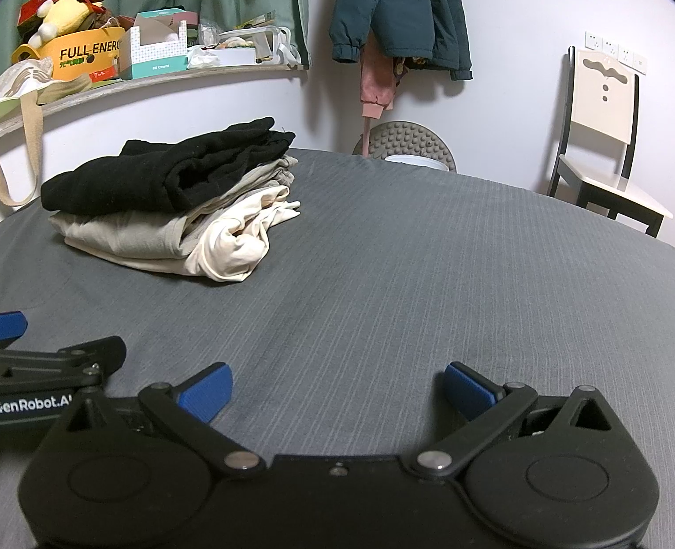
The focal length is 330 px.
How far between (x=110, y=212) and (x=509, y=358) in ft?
0.90

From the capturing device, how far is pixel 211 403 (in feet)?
0.37

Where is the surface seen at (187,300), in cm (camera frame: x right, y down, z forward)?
(-9.1, 1.5, 18.6)

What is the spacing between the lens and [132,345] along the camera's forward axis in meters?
0.15

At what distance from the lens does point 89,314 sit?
17.1 centimetres

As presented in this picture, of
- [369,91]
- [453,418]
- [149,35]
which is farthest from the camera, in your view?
[369,91]

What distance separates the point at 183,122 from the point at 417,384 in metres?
0.76

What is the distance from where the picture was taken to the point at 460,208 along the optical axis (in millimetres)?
294

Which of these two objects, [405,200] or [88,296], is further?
[405,200]

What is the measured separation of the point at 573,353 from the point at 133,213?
291mm

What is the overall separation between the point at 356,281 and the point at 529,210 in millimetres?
228

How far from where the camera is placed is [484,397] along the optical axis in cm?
10.0

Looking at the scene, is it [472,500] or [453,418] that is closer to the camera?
[472,500]

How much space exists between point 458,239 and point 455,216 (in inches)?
1.66

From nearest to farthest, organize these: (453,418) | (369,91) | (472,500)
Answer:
(472,500)
(453,418)
(369,91)

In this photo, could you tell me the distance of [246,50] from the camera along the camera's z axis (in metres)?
0.77

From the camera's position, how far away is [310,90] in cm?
110.9

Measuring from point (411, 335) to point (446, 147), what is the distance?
4.407 feet

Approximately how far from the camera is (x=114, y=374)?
132mm

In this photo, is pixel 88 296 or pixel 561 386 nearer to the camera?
pixel 561 386

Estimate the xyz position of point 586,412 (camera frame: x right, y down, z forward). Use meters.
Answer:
(0.070, 0.038, 0.068)

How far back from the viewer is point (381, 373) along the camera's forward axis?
0.480ft

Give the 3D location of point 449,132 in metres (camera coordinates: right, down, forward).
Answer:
(0.476, -0.611, 1.269)
